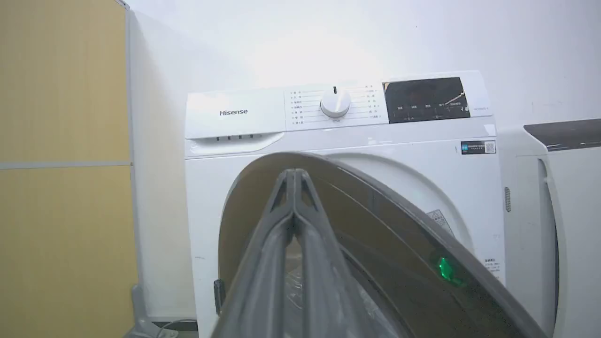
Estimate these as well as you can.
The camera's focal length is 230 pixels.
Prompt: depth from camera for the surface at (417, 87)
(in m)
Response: It's about 0.446 metres away.

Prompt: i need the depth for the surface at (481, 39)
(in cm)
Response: I'd say 89.6 centimetres.

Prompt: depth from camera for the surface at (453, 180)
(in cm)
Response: Roughly 42.8 centimetres.

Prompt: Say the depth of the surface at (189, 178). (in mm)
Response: 449 millimetres or so.

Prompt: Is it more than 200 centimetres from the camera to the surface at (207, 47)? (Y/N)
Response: N

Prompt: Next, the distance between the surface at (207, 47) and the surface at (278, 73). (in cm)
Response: Around 30.0 centimetres, point to point.

